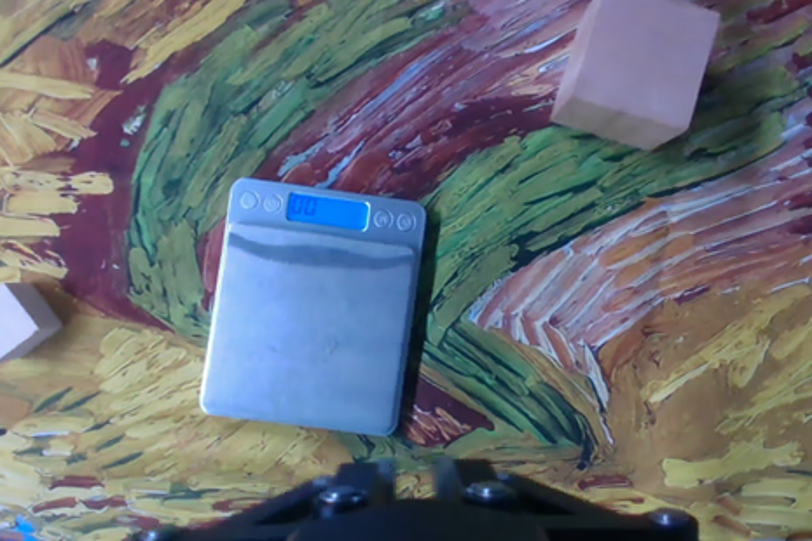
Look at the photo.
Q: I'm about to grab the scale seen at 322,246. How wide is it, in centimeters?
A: About 10.4 cm.
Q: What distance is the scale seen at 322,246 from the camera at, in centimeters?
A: About 41.7 cm.
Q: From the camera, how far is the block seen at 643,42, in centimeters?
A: About 37.7 cm.
